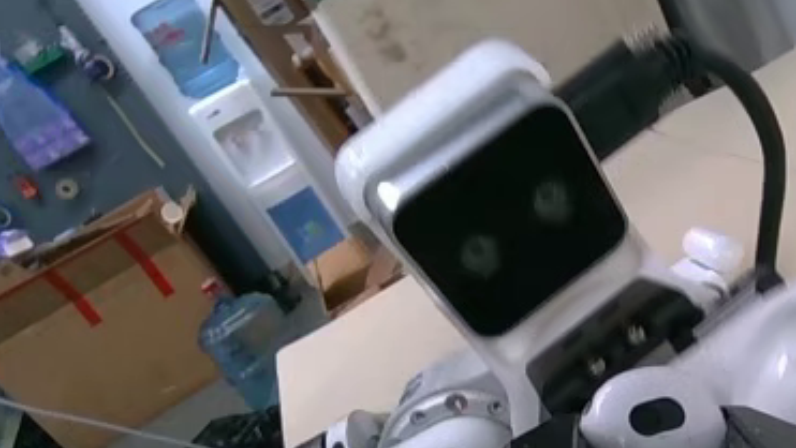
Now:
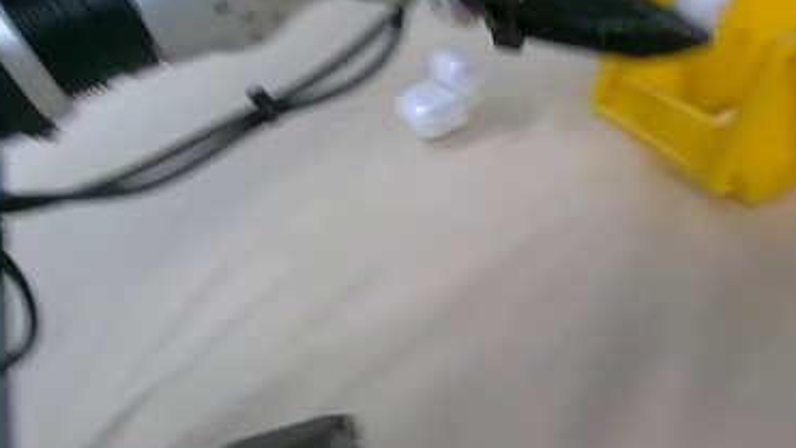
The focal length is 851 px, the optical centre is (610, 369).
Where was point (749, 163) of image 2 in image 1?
out of view
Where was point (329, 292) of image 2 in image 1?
out of view
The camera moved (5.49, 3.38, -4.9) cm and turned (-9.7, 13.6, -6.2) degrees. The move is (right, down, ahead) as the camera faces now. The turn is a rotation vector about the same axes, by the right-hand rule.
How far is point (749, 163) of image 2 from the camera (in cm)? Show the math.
Match in image 1: out of view, so can't triangulate
Depth ≈ 39.2 cm
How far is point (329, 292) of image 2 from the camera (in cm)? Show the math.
Match in image 1: out of view, so can't triangulate
Depth ≈ 43.1 cm
